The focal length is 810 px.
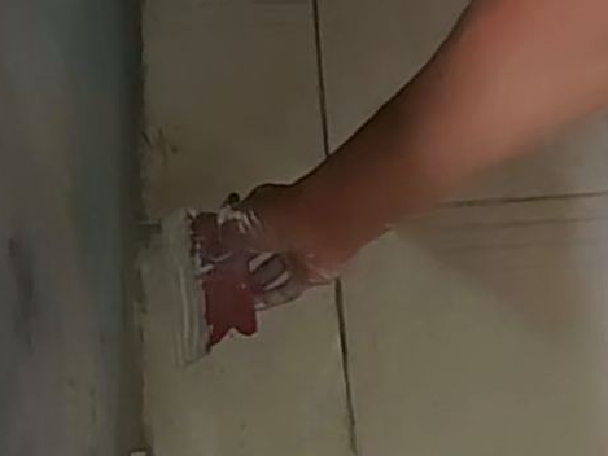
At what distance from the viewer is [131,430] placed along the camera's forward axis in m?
0.746

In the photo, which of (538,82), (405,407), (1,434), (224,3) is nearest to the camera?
(538,82)

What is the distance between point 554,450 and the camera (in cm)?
77.6

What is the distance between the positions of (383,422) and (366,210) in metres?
0.347

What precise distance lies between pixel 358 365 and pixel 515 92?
0.459 meters

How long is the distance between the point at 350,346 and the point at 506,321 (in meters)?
0.159

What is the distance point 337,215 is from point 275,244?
5.0 centimetres

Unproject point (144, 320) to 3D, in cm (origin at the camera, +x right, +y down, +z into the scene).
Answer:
(-15.4, 9.0, 78.5)

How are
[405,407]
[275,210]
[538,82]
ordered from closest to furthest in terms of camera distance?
1. [538,82]
2. [275,210]
3. [405,407]

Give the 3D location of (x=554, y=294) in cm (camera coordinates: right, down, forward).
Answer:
(25.0, 6.7, 82.1)

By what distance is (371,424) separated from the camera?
77.3 cm

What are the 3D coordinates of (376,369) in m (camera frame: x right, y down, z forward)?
(0.070, 0.137, 0.789)

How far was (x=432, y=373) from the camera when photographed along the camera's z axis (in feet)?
2.612

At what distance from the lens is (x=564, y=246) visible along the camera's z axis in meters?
0.827

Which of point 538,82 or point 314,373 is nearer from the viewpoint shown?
point 538,82

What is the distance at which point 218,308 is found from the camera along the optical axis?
0.610m

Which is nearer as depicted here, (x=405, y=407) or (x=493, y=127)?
(x=493, y=127)

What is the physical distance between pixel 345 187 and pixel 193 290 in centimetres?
20.7

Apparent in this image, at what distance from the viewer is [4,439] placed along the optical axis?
439 mm

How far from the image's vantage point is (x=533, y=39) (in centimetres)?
35.6

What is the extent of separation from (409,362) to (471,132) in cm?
43.6

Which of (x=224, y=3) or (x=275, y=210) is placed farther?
(x=224, y=3)

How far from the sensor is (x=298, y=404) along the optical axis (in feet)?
2.555
